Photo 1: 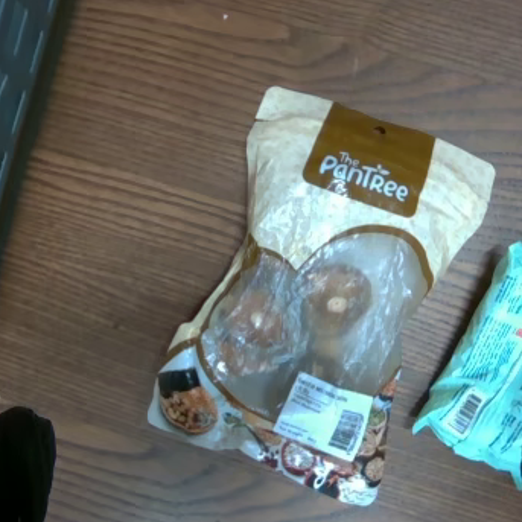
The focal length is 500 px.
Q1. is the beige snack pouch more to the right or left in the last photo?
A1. right

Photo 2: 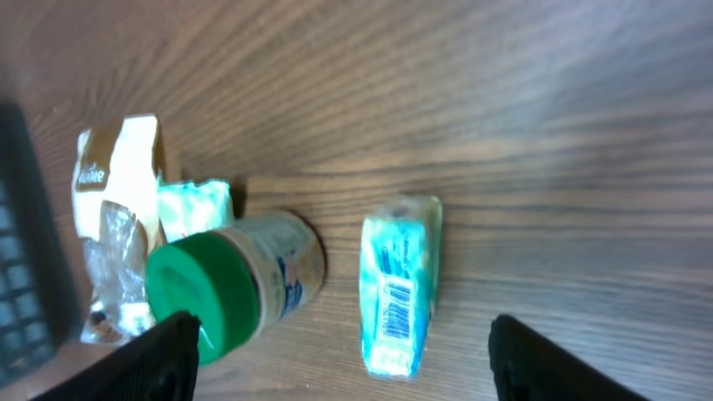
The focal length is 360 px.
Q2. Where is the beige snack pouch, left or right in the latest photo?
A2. left

